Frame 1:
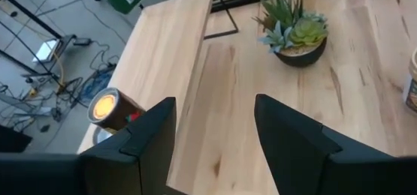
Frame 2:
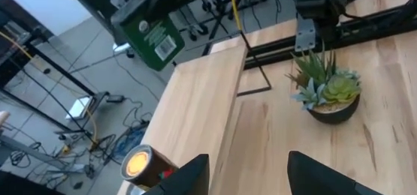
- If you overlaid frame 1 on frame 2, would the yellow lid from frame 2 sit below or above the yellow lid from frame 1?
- Below
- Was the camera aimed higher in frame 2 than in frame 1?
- Yes
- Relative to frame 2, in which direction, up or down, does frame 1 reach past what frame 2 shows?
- Down
